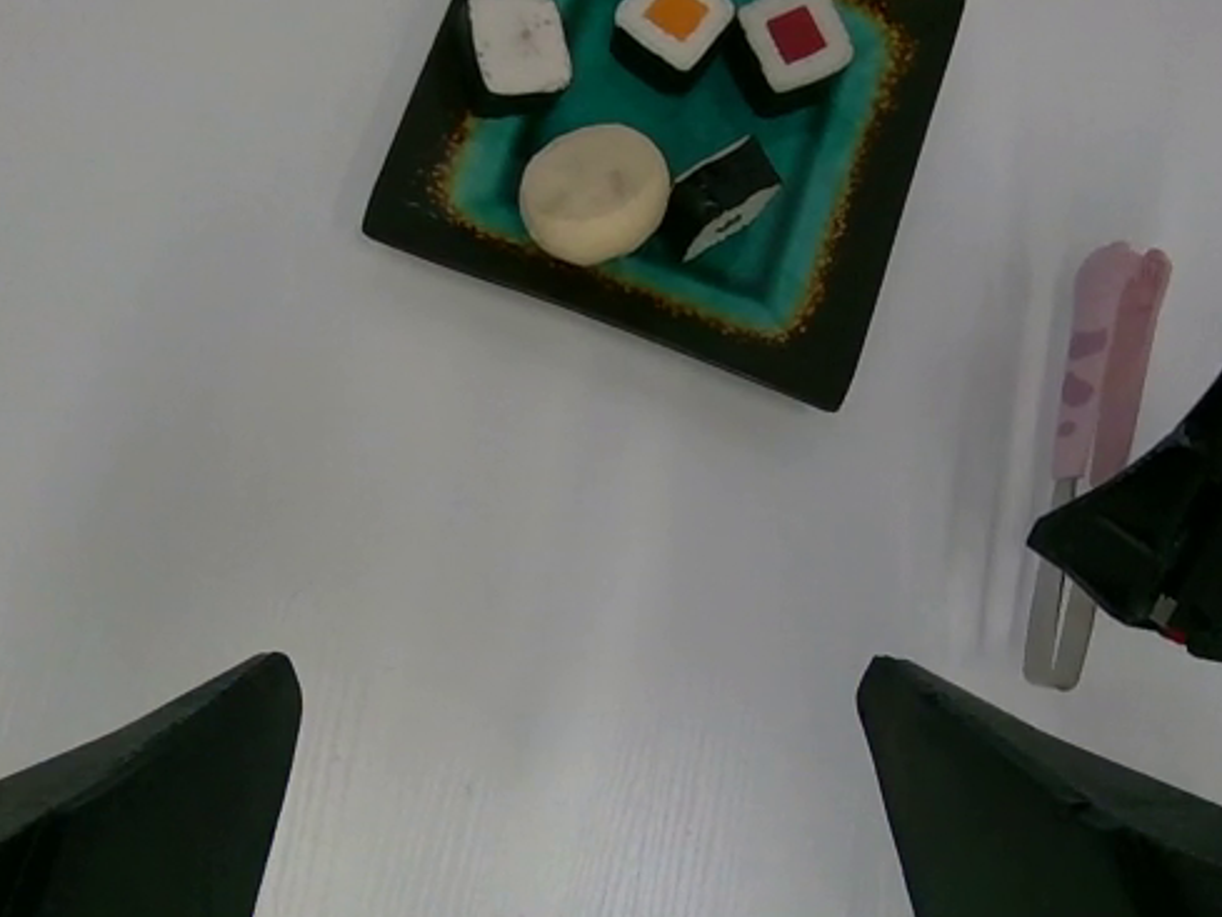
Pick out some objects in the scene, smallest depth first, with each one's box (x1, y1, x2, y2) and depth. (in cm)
- round beige food: [520, 125, 672, 265], 36.9 cm
- sushi roll: [662, 137, 782, 262], 37.3 cm
- pink tongs: [1025, 242, 1172, 690], 41.3 cm

